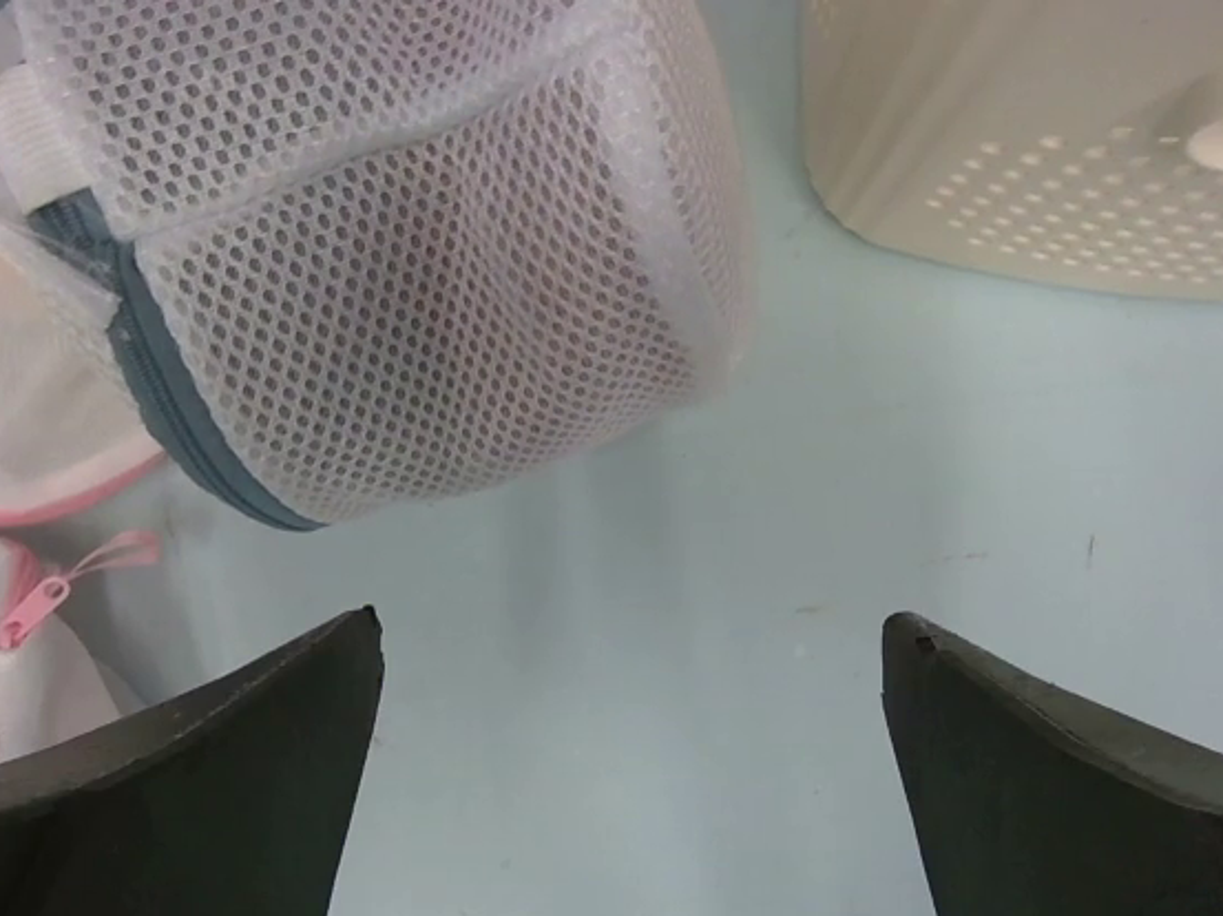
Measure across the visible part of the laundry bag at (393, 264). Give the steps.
Actual size ≈ 13.9 cm
Opposite edges: (71, 264), (750, 264)
Size in the image = 750 - 71 = 679 px
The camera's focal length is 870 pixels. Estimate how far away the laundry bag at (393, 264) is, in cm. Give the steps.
Depth = focal length * actual size / size in the image = 870 * 13.9 / 679 = 17.8 cm
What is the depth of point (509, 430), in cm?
20.5
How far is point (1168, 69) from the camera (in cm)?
16.1
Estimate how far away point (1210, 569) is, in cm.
30.7
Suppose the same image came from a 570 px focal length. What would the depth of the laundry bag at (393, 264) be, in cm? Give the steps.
Depth = focal length * actual size / size in the image = 570 * 13.9 / 679 = 11.7 cm
